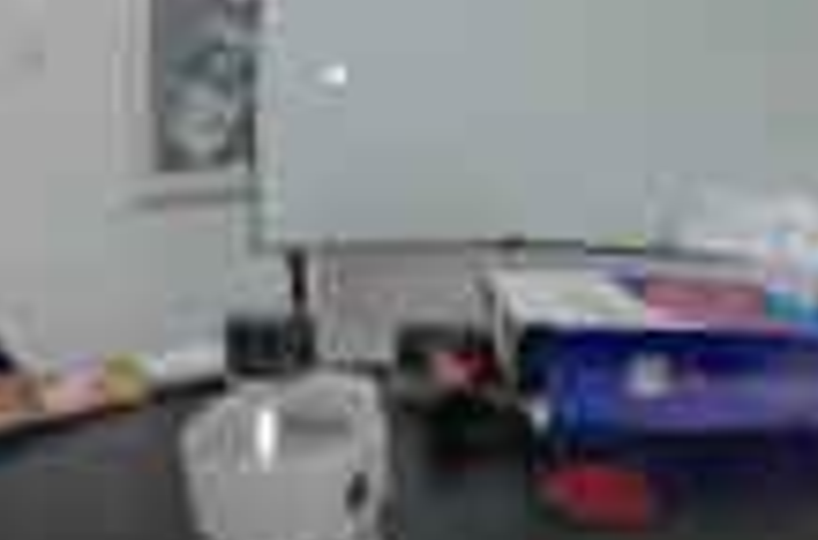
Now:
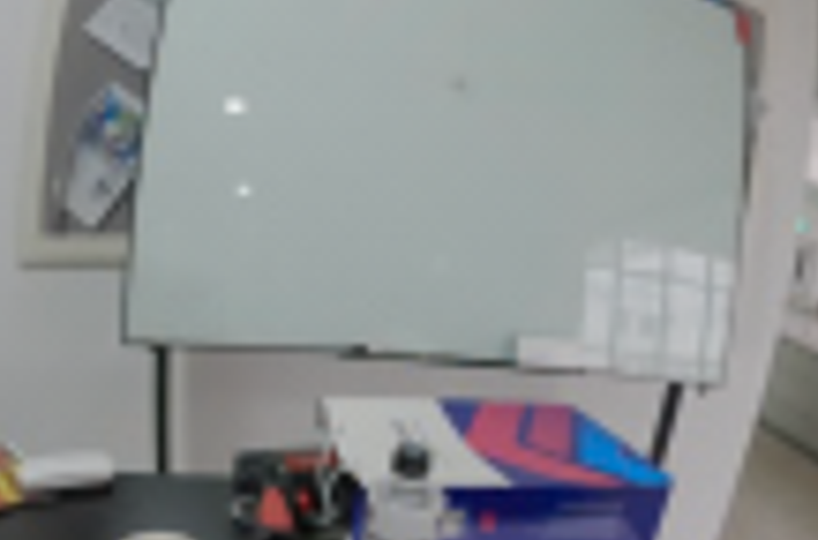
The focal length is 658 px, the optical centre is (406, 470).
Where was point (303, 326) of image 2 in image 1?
[450, 220]
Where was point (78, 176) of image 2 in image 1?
[189, 110]
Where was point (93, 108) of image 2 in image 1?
[198, 43]
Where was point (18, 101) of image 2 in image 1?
[116, 46]
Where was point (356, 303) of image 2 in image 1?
[504, 194]
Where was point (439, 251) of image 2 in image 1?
[583, 137]
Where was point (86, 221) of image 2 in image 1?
[201, 154]
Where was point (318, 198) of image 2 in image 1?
[452, 89]
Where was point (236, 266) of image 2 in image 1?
[371, 162]
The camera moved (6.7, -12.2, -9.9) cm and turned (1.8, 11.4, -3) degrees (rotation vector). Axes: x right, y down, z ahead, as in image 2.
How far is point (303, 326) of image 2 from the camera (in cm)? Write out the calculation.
In image 1: (450, 220)
Lens distortion: too large to triangulate
Depth by eye ≈ 111.6 cm
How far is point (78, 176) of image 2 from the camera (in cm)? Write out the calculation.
In image 1: (189, 110)
Lens distortion: too large to triangulate
Depth by eye ≈ 125.9 cm
